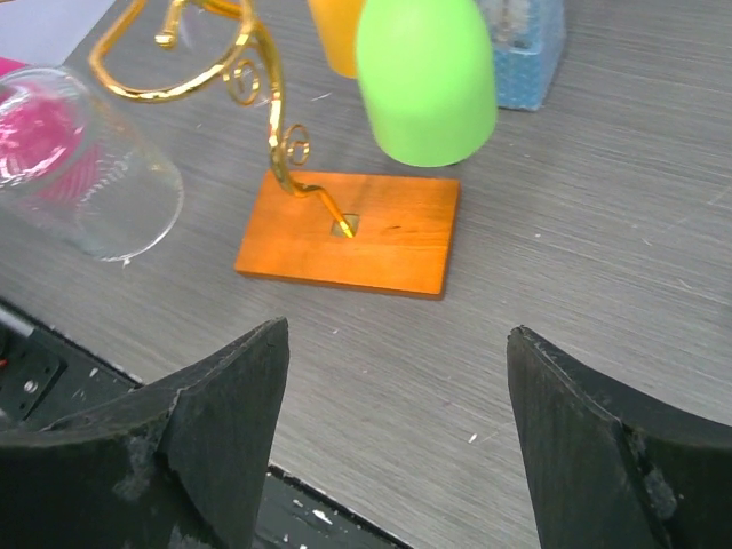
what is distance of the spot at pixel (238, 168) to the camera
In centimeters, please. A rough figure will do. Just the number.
59

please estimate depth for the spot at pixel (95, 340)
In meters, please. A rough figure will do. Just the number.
0.54

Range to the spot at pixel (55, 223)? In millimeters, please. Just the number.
238

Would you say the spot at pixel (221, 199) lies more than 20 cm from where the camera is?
yes

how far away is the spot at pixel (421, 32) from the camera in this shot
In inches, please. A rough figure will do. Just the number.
9

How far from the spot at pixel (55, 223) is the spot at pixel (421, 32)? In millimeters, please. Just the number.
194

